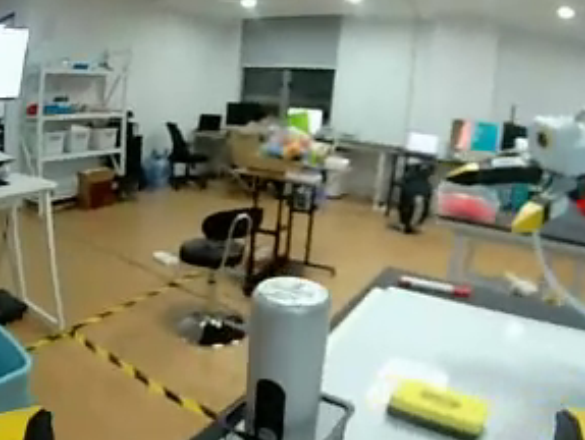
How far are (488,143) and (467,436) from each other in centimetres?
471.0

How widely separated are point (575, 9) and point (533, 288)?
9.522ft

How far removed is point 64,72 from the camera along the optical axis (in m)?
3.908

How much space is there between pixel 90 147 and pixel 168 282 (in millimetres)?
2541

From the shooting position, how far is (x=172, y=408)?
1.492 metres

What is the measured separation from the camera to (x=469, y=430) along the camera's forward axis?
373mm

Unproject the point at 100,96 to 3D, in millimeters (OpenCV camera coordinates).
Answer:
(-2306, -1486, 4683)

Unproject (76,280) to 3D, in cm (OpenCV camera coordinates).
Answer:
(-137.9, 37.4, 248.9)

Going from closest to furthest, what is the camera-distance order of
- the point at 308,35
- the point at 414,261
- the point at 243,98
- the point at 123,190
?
the point at 414,261 → the point at 123,190 → the point at 308,35 → the point at 243,98

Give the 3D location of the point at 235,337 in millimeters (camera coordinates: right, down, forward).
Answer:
(-284, 577, 2064)

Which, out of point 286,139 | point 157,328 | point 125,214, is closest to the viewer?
point 157,328

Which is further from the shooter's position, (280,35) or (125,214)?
(280,35)

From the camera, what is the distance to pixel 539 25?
4.010m

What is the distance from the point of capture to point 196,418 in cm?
145.3

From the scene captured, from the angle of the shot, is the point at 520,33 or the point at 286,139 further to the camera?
the point at 520,33

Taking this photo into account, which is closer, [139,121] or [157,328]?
[157,328]

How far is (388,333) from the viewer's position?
0.614m

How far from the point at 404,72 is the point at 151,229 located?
349.9 cm

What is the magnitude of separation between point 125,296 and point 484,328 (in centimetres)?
216.6

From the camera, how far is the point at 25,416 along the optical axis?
3.23 inches

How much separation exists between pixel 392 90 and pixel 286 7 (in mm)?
1712

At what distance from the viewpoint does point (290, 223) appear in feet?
10.130

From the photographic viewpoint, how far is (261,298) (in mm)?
249
